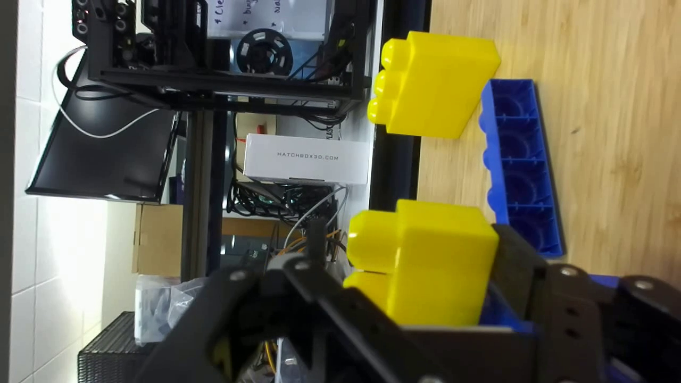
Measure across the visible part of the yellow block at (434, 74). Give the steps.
Physical span ~ 10.1 cm
Edge pixels: (428, 136), (439, 35)
Span in the image = sqrt((439 - 428)**2 + (136 - 35)**2) = 102 px
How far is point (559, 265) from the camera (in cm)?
12.5
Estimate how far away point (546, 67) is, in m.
0.28
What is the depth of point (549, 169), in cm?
26.9
